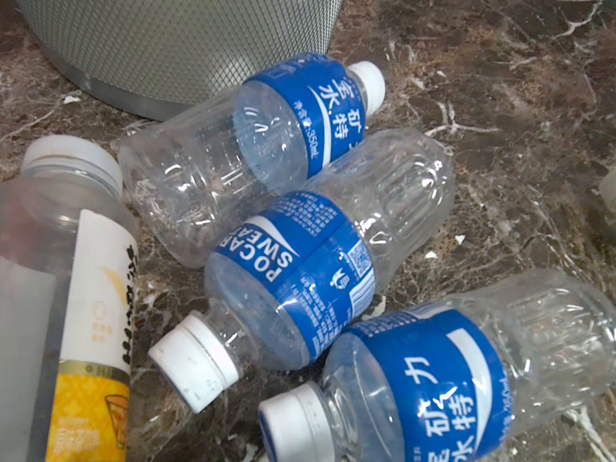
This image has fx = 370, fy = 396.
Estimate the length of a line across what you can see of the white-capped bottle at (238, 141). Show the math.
Physical size ≈ 12.4 cm
Opposite edges: (143, 217), (339, 63)
Size in the image = √((339 - 143)² + (217 - 63)²) = 249 px
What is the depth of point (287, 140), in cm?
17.4
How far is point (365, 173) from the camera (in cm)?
16.9
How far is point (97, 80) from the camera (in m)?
0.218
